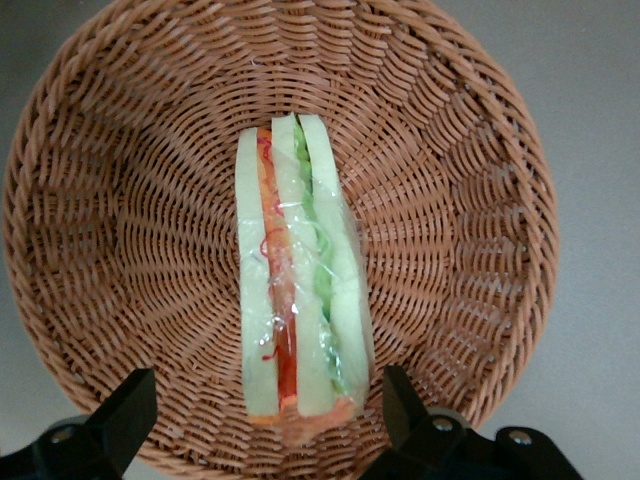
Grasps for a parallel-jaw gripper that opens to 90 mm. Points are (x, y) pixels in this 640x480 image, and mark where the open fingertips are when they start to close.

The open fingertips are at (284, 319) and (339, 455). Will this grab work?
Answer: No

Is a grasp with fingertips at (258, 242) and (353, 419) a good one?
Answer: No

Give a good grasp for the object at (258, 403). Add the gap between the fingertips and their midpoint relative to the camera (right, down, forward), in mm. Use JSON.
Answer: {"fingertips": [[231, 344], [377, 287]], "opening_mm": 66, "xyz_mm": [-8, 29, 157]}

